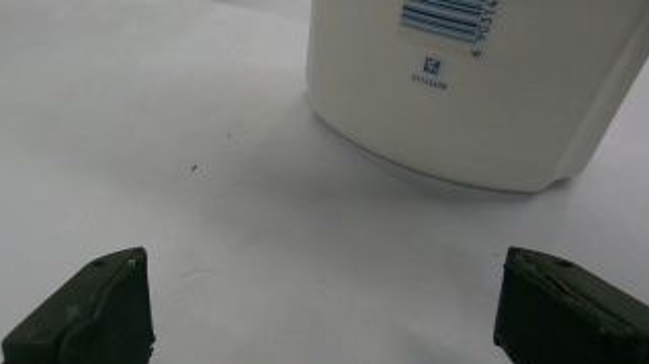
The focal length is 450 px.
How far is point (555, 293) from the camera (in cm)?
7.6
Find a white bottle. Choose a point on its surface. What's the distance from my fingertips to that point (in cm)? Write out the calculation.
Where the fingertips would meet: at (318, 270), depth ~ 11.2 cm
White bottle: at (476, 86), depth ~ 12.1 cm
Ahead = object depth - fingertip depth = 12.1 - 11.2 = 0.9 cm
Right of the fingertips ~ 4.4 cm
Down from the fingertips ~ -5.0 cm
Distance = sqrt(ahead**2 + right**2 + down**2) = sqrt(0.9**2 + 4.4**2 + (-5.0)**2) = 6.7 cm
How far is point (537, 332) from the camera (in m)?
0.081
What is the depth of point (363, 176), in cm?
15.7
